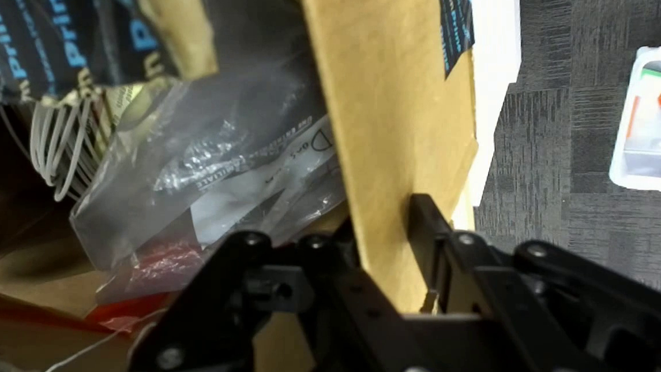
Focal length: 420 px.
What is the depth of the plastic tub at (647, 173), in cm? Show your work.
Physical size: about 35.7 cm
Opposite edges: (645, 47), (645, 190)
Size in pixels = 190 - 47 = 143 px
Distance from the camera = focal length * physical size / size in pixels = 420 * 35.7 / 143 = 104.9 cm
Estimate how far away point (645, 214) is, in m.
1.214
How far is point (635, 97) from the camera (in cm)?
107.7
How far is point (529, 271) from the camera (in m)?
0.104
